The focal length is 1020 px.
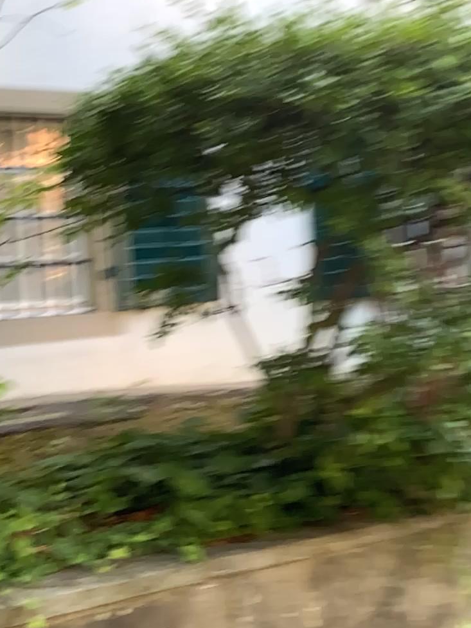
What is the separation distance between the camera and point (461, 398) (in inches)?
115

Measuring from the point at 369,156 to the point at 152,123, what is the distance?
616 mm

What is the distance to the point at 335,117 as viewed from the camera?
8.26 feet

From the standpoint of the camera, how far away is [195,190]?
287cm

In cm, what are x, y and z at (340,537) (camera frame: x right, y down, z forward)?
(31, 66, 314)

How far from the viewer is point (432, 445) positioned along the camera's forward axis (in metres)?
2.84

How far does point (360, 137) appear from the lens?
2520 mm

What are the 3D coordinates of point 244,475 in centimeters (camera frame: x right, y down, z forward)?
(3, 50, 330)

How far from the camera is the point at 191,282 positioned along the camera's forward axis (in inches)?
137

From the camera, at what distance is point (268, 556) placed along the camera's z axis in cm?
298

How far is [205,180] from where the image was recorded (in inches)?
111

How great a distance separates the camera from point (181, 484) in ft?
10.5

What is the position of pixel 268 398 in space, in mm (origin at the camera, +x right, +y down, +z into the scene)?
(100, 253, 3179)
